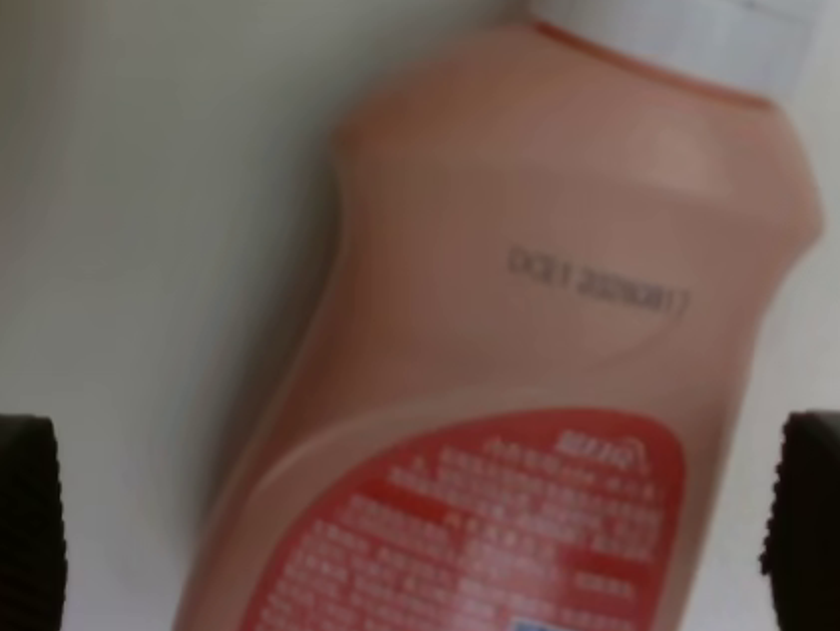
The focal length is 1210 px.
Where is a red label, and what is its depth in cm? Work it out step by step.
Pixel: (519, 522)
Edges: (298, 521), (677, 521)
Size in pixels = 677 − 298 = 379 px
Physical size ≈ 3.7 cm
Depth = focal length × physical size ÷ size in pixels = 1210 × 3.7 ÷ 379 = 11.8 cm
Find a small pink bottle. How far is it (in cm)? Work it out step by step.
Pixel: (487, 452)
Edges: (344, 209), (752, 346)
Size in pixels = √((752 − 344)² + (346 − 209)²) = 430 px
Physical size ≈ 4.1 cm
Depth = focal length × physical size ÷ size in pixels = 1210 × 4.1 ÷ 430 = 11.5 cm
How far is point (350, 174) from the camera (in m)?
0.12
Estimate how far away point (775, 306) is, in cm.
14.2
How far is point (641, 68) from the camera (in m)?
0.11
